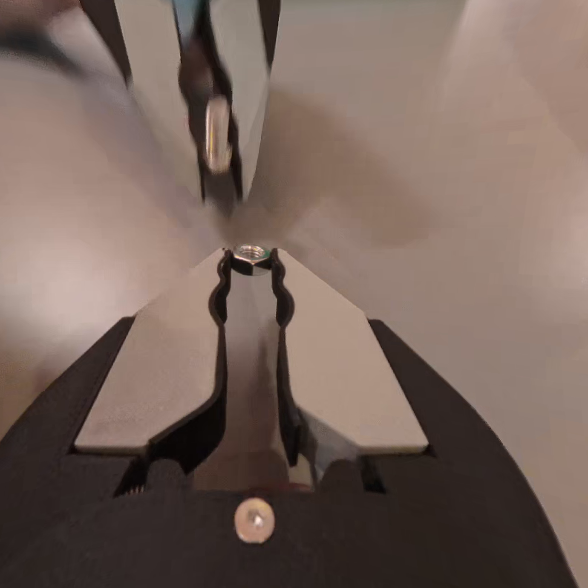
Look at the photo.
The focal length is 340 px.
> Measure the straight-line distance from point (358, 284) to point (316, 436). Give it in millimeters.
135 millimetres or so.
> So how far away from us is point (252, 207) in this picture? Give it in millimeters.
It's 211 millimetres away.
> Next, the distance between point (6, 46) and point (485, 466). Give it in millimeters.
I'd say 404 millimetres.
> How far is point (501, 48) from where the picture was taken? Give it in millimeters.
The camera is 308 millimetres from point (501, 48).
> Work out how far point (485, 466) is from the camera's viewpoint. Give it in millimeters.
Around 66 millimetres.
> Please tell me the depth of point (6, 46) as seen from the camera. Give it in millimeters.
Depth: 249 millimetres.
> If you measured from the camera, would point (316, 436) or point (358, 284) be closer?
Closer: point (316, 436)
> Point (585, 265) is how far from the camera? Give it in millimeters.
Around 220 millimetres.
